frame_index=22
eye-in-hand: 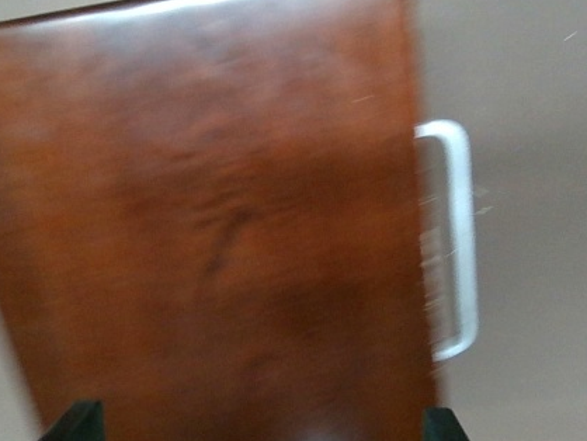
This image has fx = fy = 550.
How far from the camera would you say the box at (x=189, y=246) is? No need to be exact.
Approximately 30 centimetres.
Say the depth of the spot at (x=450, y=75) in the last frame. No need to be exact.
The camera is 48 centimetres from the spot at (x=450, y=75) in the last frame.
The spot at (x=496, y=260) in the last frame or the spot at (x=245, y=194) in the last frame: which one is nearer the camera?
the spot at (x=245, y=194) in the last frame
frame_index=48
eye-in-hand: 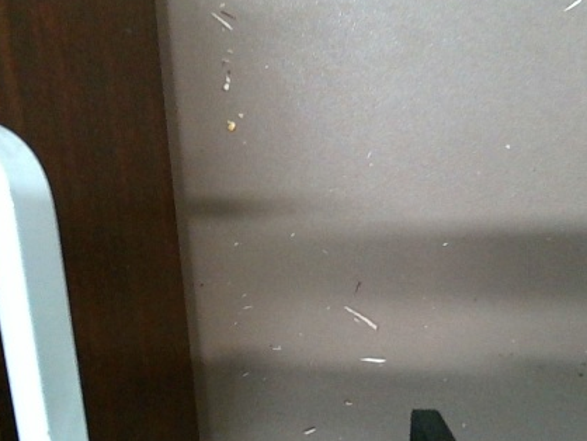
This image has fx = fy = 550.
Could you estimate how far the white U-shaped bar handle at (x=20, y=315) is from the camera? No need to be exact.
11 centimetres.
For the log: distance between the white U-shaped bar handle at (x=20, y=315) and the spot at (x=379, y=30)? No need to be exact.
That's roughly 18 centimetres.
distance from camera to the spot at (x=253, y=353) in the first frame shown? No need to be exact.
About 32 centimetres.
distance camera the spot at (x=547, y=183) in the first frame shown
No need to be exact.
51 centimetres, roughly.
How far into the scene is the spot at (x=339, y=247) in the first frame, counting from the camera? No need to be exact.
Depth: 30 centimetres.
